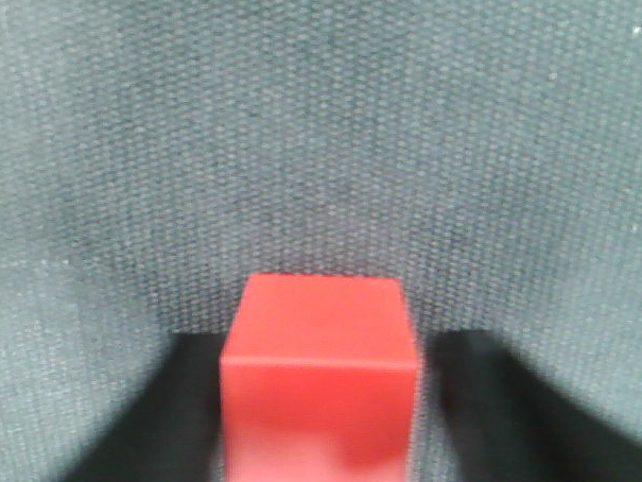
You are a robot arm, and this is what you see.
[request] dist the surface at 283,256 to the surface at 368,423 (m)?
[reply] That's roughly 0.049 m.
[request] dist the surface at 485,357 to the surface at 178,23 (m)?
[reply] That's roughly 0.092 m.
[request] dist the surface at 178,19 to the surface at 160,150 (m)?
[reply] That's roughly 0.029 m.
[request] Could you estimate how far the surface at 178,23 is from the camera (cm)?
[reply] The camera is 11.0 cm from the surface at 178,23.
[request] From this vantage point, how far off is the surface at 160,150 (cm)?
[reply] Looks like 12.0 cm.
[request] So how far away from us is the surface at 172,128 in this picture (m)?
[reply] Around 0.118 m.
